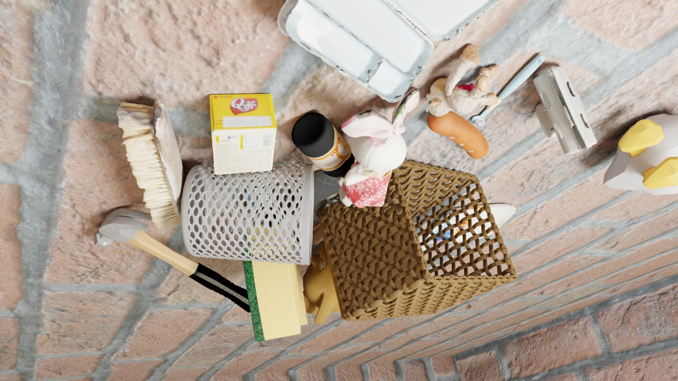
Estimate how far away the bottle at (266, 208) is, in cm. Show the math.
Opposite edges: (239, 204), (301, 204)
True span parallel to the image plane ≈ 11.4 cm
Span in pixels = 301 - 239 = 62 px
Focal length ≈ 490 px
Depth = focal length × true span / span in pixels = 490 × 11.4 / 62 = 90.1 cm
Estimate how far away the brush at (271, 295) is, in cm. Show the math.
Opposite edges: (271, 262), (282, 337)
True span parallel to the image plane ≈ 14.6 cm
Span in pixels = √((282 - 271)² + (337 - 262)²) = 76 px
Depth = focal length × true span / span in pixels = 490 × 14.6 / 76 = 94.1 cm
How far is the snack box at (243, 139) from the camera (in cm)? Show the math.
Opposite edges: (244, 93), (244, 172)
True span parallel to the image plane ≈ 10.9 cm
Span in pixels = 172 - 93 = 79 px
Depth = focal length × true span / span in pixels = 490 × 10.9 / 79 = 67.6 cm
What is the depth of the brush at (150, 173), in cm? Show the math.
Opposite edges: (137, 103), (169, 227)
True span parallel to the image plane ≈ 18.2 cm
Span in pixels = √((169 - 137)² + (227 - 103)²) = 128 px
Depth = focal length × true span / span in pixels = 490 × 18.2 / 128 = 69.7 cm
